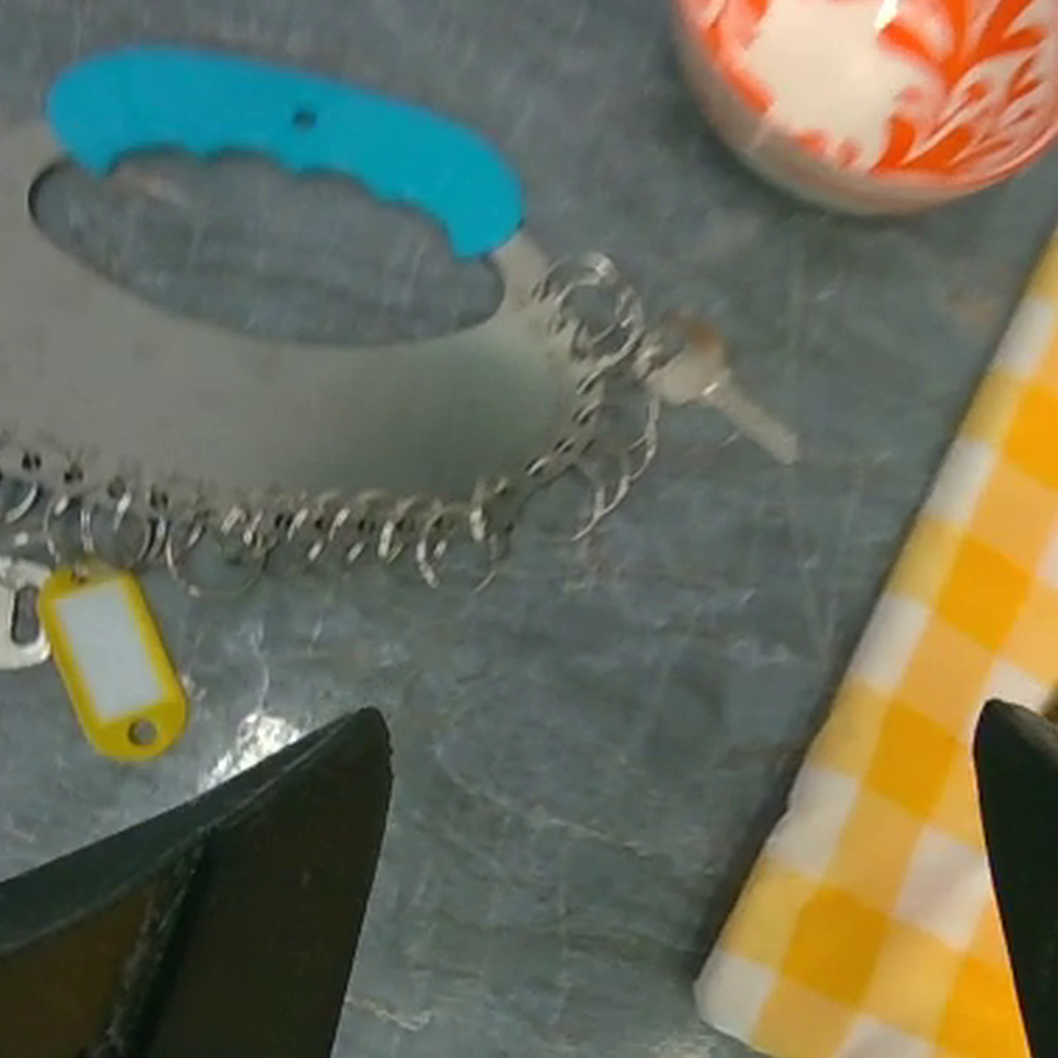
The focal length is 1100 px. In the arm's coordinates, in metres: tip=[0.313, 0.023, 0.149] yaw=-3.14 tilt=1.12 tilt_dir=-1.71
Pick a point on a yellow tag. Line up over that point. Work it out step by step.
Yellow tag: pixel (121, 681)
Where the gripper would land: (536, 789)
Error right in the picture ≈ -0.097 m
Error up in the picture ≈ 0.023 m
Picture right, in the arm's axes = (cos(yaw), sin(yaw)) = (cos(-3.14), sin(-3.14)) = (-1.000, -0.002)
Picture up, in the arm's axes = (-sin(yaw), cos(yaw)) = (0.002, -1.000)
Move = error right × picture right + error up × picture up = -0.097 × (-1.000, -0.002) + 0.023 × (0.002, -1.000) = (0.097, -0.023) m
New position = tip + move = (0.313, 0.023) + (0.097, -0.023) = (0.410, 0.000) m
Distance to move = √(0.097² + (-0.023)²) = 0.100 m
Lined up already (within 0.02 m)? 0.100 ≥ 0.02, so no
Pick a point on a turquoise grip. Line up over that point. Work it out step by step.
Turquoise grip: pixel (121, 102)
Where the gripper would land: (536, 789)
Error right in the picture ≈ -0.111 m
Error up in the picture ≈ 0.168 m
Picture right, in the arm's axes = (cos(yaw), sin(yaw)) = (cos(-3.14), sin(-3.14)) = (-1.000, -0.002)
Picture up, in the arm's axes = (-sin(yaw), cos(yaw)) = (0.002, -1.000)
Move = error right × picture right + error up × picture up = -0.111 × (-1.000, -0.002) + 0.168 × (0.002, -1.000) = (0.111, -0.168) m
New position = tip + move = (0.313, 0.023) + (0.111, -0.168) = (0.424, -0.145) m
Distance to move = √(0.111² + (-0.168)²) = 0.201 m
Lined up already (within 0.02 m)? 0.201 ≥ 0.02, so no
